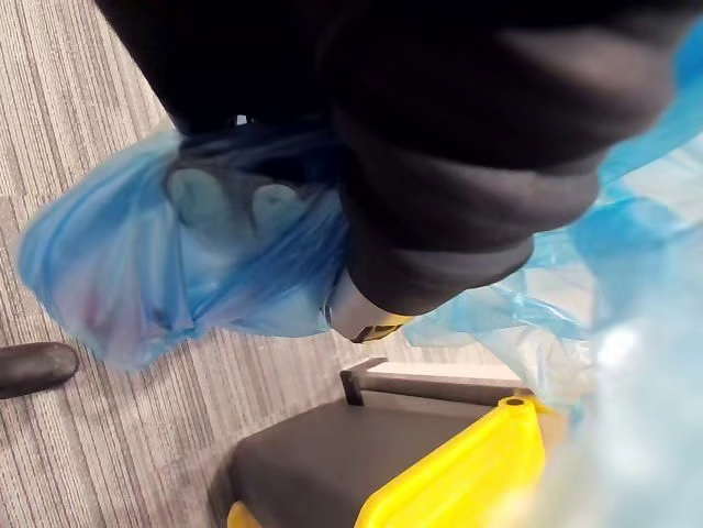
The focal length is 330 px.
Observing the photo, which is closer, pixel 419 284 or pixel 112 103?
pixel 419 284

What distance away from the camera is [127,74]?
561mm

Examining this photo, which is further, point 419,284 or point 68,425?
point 68,425

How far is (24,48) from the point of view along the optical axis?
0.489 m

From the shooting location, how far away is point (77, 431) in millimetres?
483

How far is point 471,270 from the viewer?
0.080 m

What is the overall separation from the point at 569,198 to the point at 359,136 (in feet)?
0.138

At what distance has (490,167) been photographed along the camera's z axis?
57 millimetres

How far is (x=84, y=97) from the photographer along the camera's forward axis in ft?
1.722

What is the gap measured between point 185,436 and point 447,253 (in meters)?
0.637

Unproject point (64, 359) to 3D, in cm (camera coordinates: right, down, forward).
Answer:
(-40.7, 11.7, 45.6)

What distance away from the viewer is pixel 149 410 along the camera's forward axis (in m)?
0.534

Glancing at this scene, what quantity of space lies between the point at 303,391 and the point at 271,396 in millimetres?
68

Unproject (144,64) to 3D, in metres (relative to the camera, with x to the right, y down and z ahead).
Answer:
(-0.055, -0.053, 0.084)

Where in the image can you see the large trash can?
[319, 461]

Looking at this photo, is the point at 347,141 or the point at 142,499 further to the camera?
the point at 142,499

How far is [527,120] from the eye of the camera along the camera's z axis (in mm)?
48

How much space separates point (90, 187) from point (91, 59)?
0.617m
